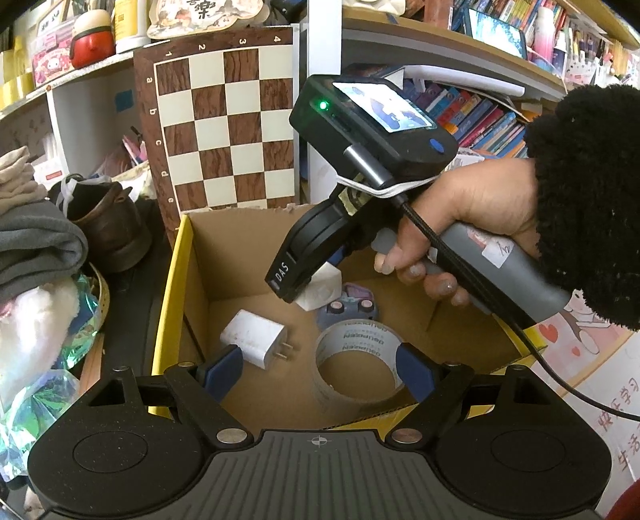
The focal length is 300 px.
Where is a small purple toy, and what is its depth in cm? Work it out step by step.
Location: (352, 306)
Opposite edges: (314, 311), (374, 299)
Span in pixels = √((374 - 314)² + (311 - 299)²) = 61 px
True span ≈ 5.9 cm
Depth = focal length · true span / span in pixels = 300 · 5.9 / 61 = 29.0 cm
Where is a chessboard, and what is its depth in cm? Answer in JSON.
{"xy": [224, 132], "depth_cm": 24.2}
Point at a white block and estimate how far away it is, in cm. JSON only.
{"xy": [322, 288], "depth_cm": 24.2}
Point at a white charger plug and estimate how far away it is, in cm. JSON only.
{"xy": [254, 334], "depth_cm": 26.5}
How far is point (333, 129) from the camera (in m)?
0.130
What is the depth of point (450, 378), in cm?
8.5
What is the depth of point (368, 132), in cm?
11.9
